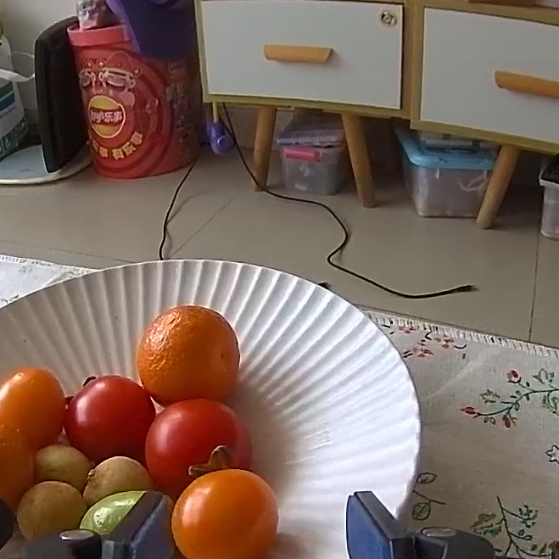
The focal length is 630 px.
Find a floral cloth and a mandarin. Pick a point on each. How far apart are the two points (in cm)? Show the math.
Floral cloth: pixel (528, 462), depth ≈ 24.2 cm
Mandarin: pixel (189, 347), depth ≈ 23.4 cm
Gap across the image ≈ 14.5 cm
Depth gap = 24.2 − 23.4 = 0.8 cm
Straight-line distance = √(gap across the image² + depth gap²) = √(14.5² + 0.8²) = 14.5 cm
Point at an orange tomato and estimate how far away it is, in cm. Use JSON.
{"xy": [222, 511], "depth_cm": 17.6}
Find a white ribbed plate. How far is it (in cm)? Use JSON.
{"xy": [327, 400], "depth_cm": 23.8}
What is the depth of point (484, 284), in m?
0.929
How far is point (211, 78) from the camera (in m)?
1.049
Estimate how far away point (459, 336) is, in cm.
30.1
